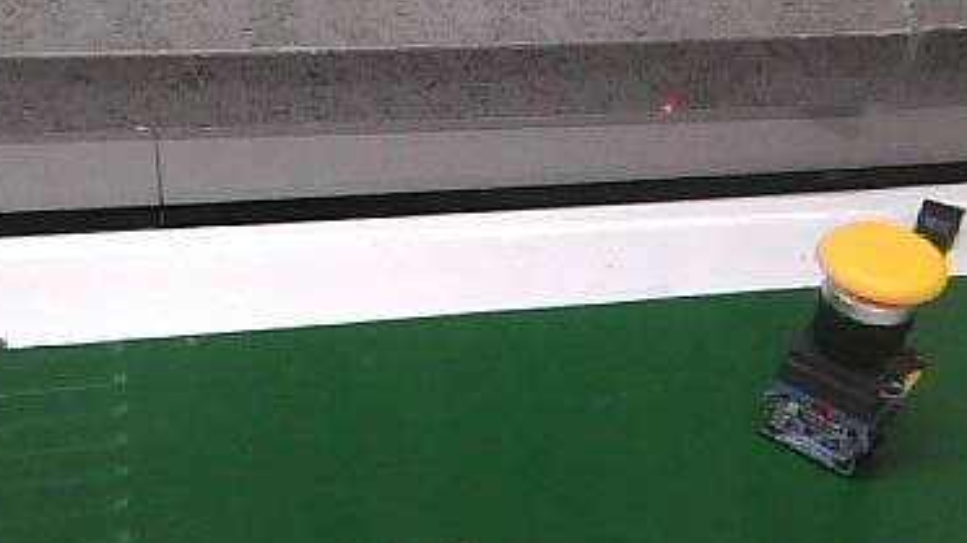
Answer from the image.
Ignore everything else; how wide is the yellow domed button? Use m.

roughly 0.037 metres

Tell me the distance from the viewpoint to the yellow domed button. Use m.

roughly 0.383 metres

